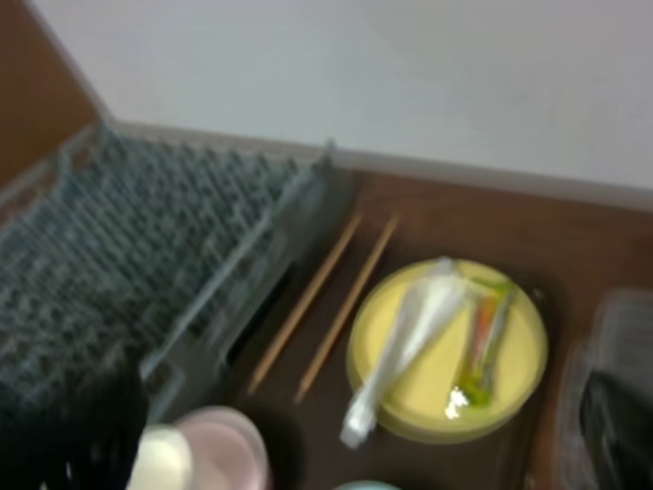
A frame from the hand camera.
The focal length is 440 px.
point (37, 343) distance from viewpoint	23.2 inches.
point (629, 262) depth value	17.5 inches.
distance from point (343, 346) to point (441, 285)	5.0 inches.
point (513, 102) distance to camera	20.0 inches.
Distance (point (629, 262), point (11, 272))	33.1 inches.
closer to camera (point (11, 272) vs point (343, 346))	Point (343, 346).
